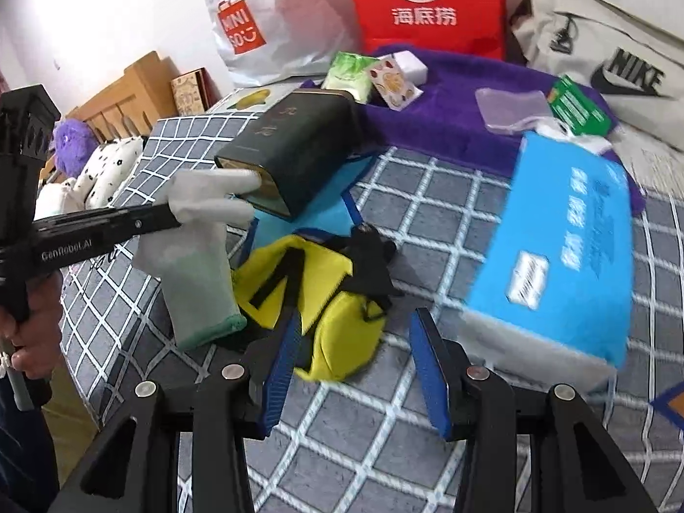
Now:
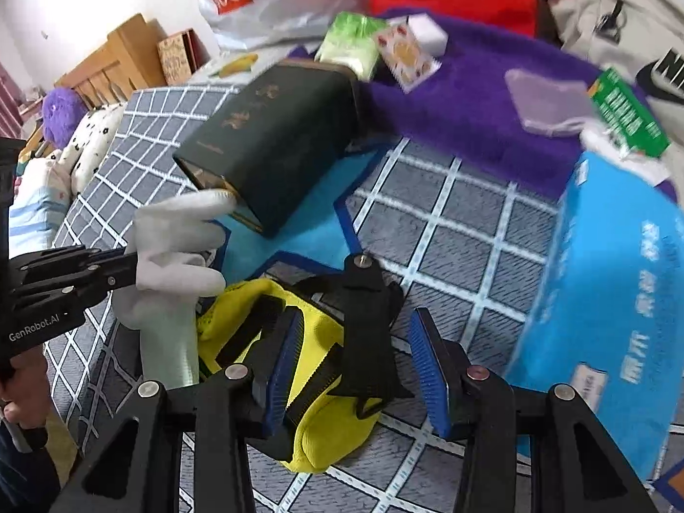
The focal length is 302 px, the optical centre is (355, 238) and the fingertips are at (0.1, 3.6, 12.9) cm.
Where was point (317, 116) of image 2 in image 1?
[328, 126]
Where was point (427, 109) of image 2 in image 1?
[411, 121]
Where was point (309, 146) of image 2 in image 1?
[321, 151]
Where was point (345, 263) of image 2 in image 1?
[351, 231]
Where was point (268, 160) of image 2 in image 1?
[293, 155]
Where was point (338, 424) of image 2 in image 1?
[350, 325]
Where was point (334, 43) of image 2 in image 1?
[336, 76]
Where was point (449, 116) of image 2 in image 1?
[428, 125]
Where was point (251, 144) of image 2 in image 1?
[280, 145]
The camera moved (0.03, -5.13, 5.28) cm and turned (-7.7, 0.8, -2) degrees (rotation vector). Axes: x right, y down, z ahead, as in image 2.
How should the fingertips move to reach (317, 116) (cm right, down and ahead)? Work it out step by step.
In image 1: (328, 126)
Lens distortion: small
With the camera's turn undone = (328, 126) rotated by (7.7, -0.8, 2) degrees = (327, 76)
Shift in y = 76 − 116 = -40 px
Pixels from centre = 76 − 238 = -162 px
Depth = (focal length × move down − pixels from centre × move ahead) ÷ shift = (302 × (-5.13) − (-162) × 5.28) ÷ (-40) = (-1549.26 − (-855.36)) ÷ (-40) = -693.9 ÷ (-40) = 17.3 cm
Right of the camera ≈ -2.3 cm
Down from the camera ≈ -7.6 cm
Offset = (right, down, depth) − fingertips = (-2.3, -7.6, 17.3) − (0.1, 3.6, 12.9) = (-2.4, -11.2, 4.4) cm
Between the fingers? no
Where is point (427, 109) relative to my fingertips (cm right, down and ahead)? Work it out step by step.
In image 1: (411, 121)
Lens distortion: small
With the camera's turn undone = (411, 121) rotated by (7.7, -0.8, 2) degrees = (415, 74)
Shift in y = 74 − 109 = -35 px
Pixels from centre = 74 − 238 = -164 px
Depth = (focal length × move down − pixels from centre × move ahead) ÷ shift = (302 × (-5.13) − (-164) × 5.28) ÷ (-35) = (-1549.26 − (-865.92)) ÷ (-35) = -683.34 ÷ (-35) = 19.5 cm
Right of the camera ≈ 5.1 cm
Down from the camera ≈ -9.1 cm
Offset = (right, down, depth) − fingertips = (5.1, -9.1, 19.5) − (0.1, 3.6, 12.9) = (5.0, -12.7, 6.6) cm
Between the fingers? no
